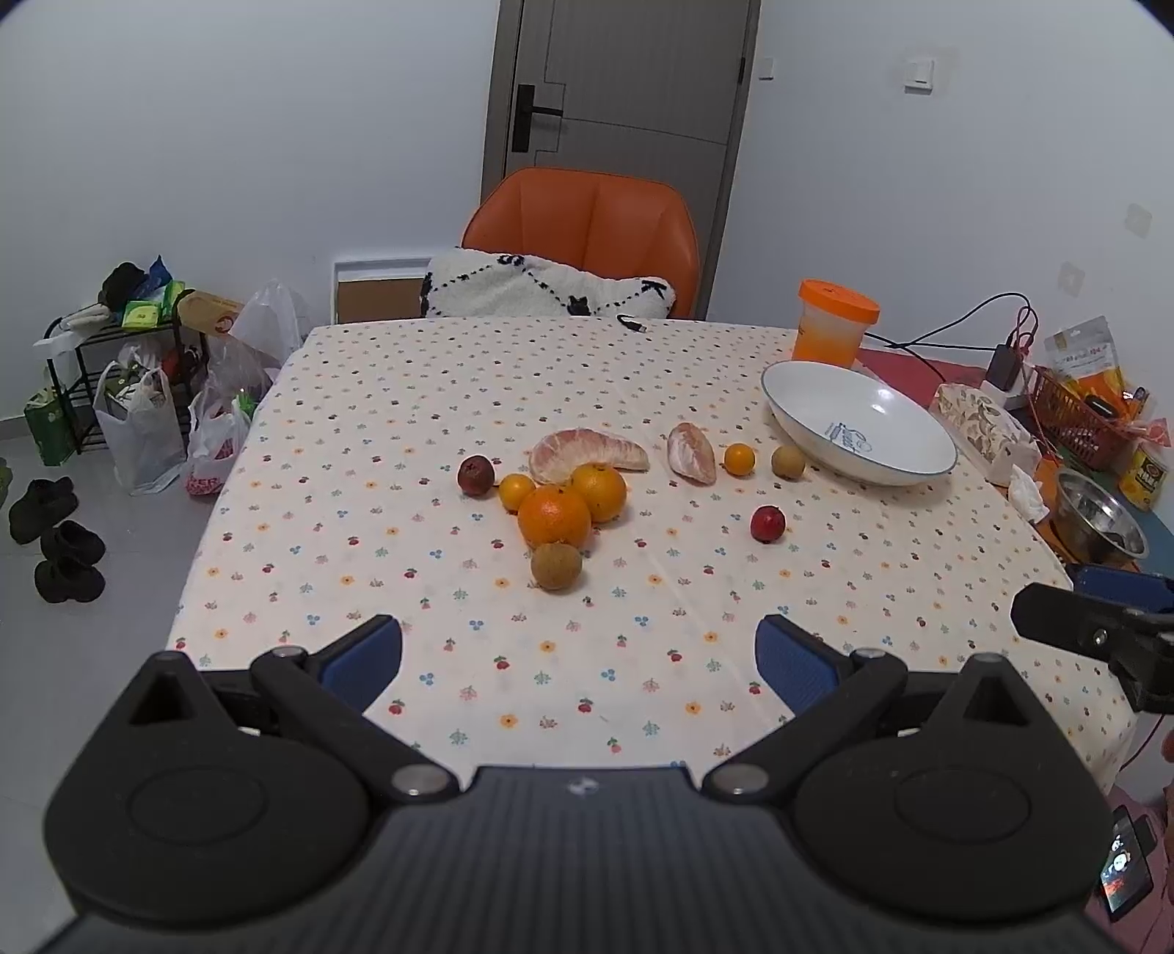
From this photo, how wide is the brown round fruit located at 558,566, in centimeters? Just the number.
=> 2.7
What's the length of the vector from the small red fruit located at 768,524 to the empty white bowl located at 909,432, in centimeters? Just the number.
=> 25.9
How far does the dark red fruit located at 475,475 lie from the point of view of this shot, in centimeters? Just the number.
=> 34.3
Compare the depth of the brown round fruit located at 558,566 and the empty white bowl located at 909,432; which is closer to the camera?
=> brown round fruit
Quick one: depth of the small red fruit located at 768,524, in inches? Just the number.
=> 13.5
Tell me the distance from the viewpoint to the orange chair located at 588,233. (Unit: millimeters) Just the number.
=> 1021
